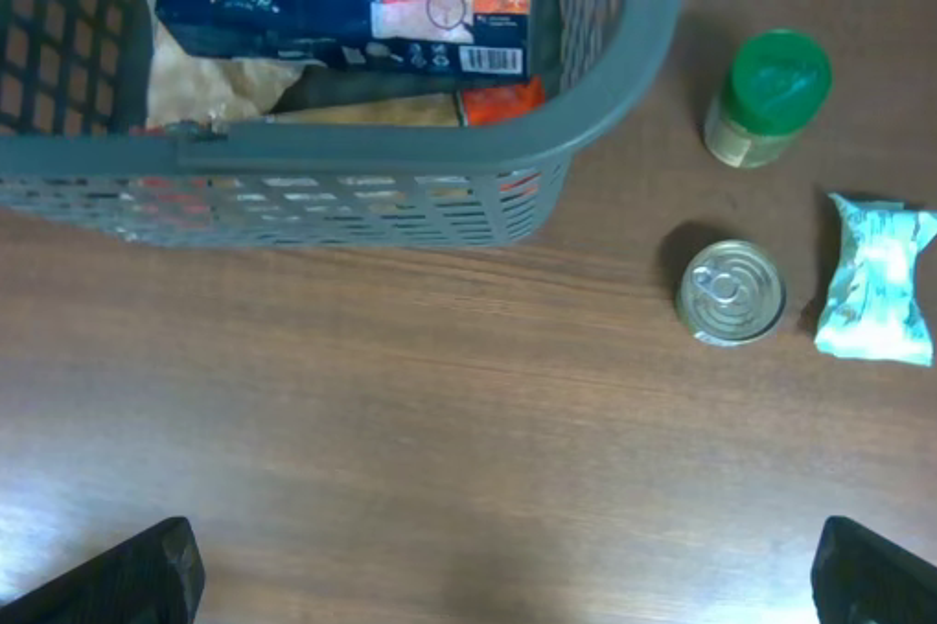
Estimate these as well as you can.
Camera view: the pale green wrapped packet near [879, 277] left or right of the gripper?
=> Right.
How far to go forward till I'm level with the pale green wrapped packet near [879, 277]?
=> 33.8 cm.
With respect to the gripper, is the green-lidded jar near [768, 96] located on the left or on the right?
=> Right.
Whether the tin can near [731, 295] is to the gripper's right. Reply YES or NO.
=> YES.
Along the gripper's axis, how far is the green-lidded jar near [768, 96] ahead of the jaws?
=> 35.7 cm.
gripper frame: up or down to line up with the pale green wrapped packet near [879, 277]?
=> Down.
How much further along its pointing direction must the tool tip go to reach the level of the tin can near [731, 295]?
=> 33.8 cm.
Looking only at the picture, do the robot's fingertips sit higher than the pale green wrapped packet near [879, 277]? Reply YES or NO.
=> NO.
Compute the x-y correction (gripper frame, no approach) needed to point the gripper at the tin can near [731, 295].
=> Right by 16.0 cm; down by 8.8 cm.
